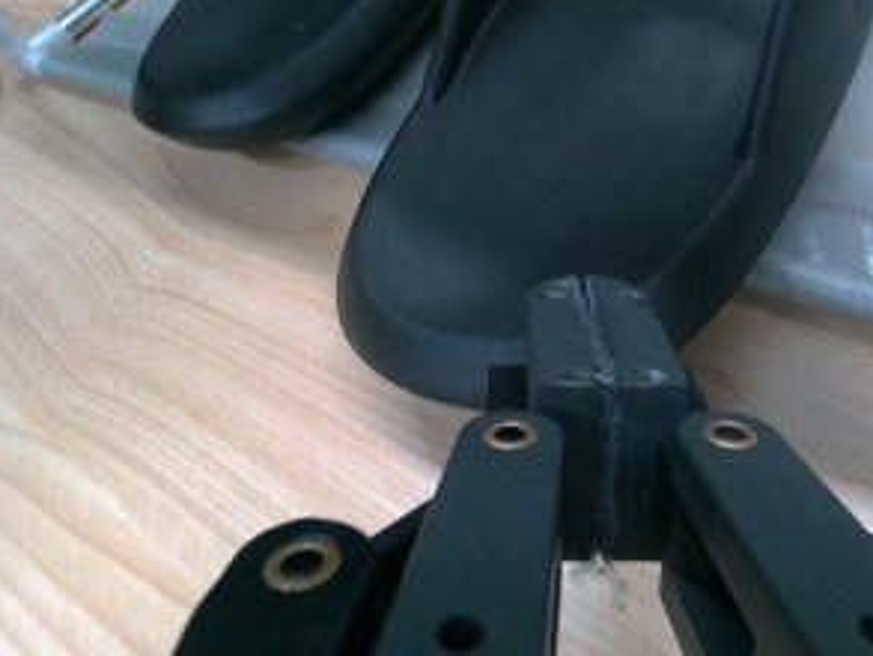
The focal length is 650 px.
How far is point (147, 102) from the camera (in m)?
0.199
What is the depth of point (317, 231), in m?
0.199
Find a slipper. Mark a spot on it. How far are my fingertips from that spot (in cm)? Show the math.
Where the fingertips would meet: pixel (580, 335), depth ~ 11.2 cm
Slipper: pixel (299, 13), depth ~ 20.1 cm
Ahead = object depth - fingertip depth = 20.1 - 11.2 = 8.9 cm
Right of the fingertips ~ -8.0 cm
Down from the fingertips ~ -9.5 cm
Straight-line distance = sqrt(ahead**2 + right**2 + down**2) = sqrt(8.9**2 + (-8.0)**2 + (-9.5)**2) = 15.3 cm
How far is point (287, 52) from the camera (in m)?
0.192
